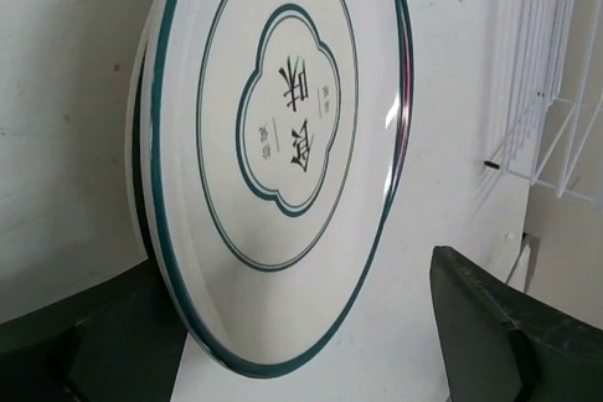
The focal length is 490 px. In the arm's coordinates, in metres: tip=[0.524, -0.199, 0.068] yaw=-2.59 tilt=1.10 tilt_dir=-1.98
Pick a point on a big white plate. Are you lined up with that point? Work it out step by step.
Big white plate: pixel (277, 77)
Spot straight below the gripper: (237, 234)
Offset right in the picture ~ 0.031 m
Offset up in the picture ~ 0.049 m
Picture right, in the arm's axes = (cos(yaw), sin(yaw)) = (cos(-2.59), sin(-2.59)) = (-0.852, -0.524)
Picture up, in the arm's axes = (-sin(yaw), cos(yaw)) = (0.524, -0.852)
Move = offset right * picture right + offset up * picture up = 0.031 * (-0.852, -0.524) + 0.049 * (0.524, -0.852) = (-0.001, -0.058) m
New position = tip + move = (0.524, -0.199) + (-0.001, -0.058) = (0.523, -0.257) m
Length of the move = sqrt((-0.001)**2 + (-0.058)**2) = 0.058 m
Lined up (within 0.02 m)? 0.058 >= 0.02, so no
